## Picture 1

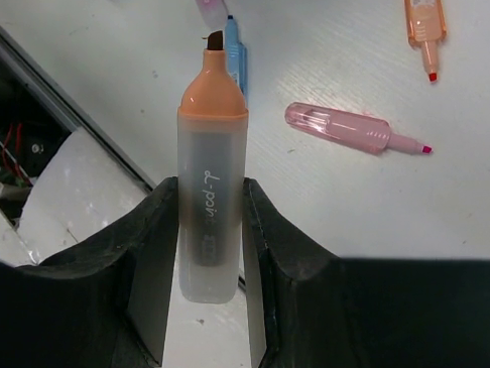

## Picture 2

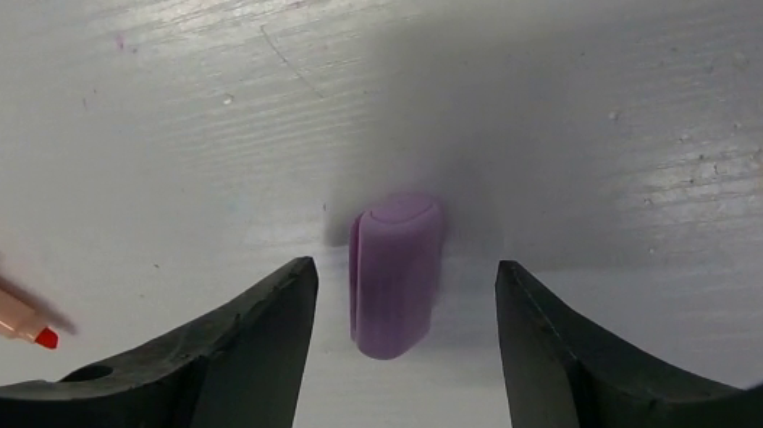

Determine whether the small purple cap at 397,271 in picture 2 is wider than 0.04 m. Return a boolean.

False

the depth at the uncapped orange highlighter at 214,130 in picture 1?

0.128 m.

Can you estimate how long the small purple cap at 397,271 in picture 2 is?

0.046 m.

